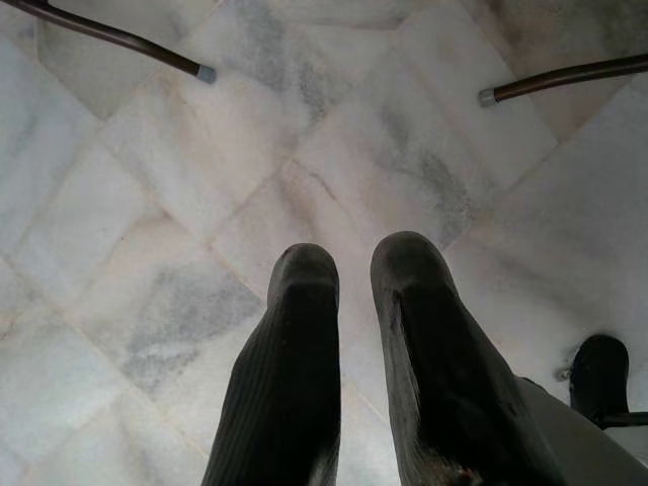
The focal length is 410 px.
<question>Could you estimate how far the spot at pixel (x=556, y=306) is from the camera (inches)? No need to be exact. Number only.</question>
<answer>25</answer>
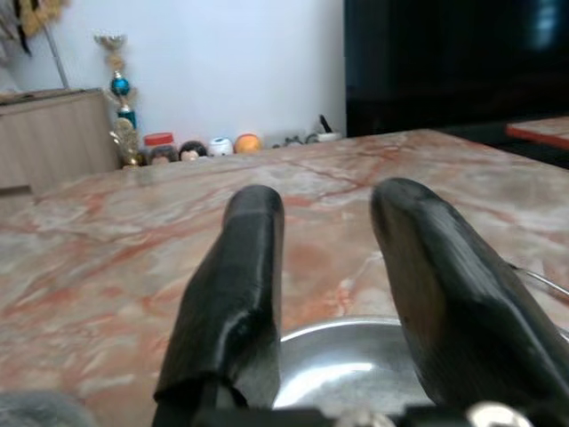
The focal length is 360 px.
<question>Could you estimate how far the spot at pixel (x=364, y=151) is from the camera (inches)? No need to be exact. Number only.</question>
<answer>29</answer>
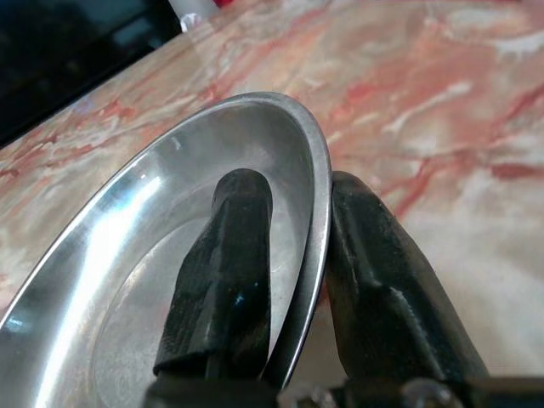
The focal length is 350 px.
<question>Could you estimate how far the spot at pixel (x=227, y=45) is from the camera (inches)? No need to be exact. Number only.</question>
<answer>20</answer>
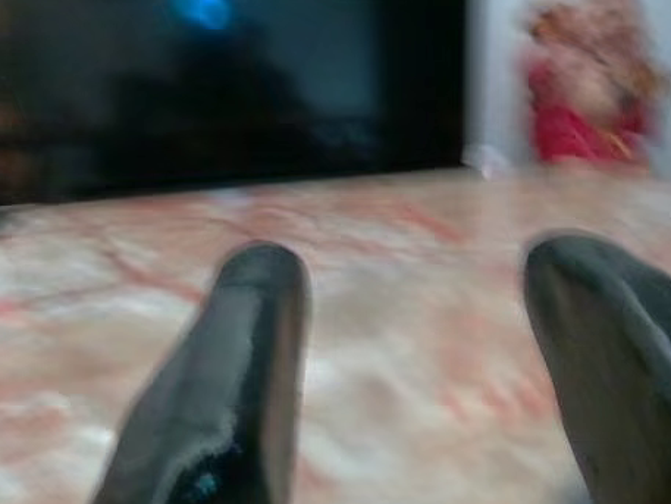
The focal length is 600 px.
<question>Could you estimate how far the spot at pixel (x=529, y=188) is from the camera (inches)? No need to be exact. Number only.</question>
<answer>33</answer>
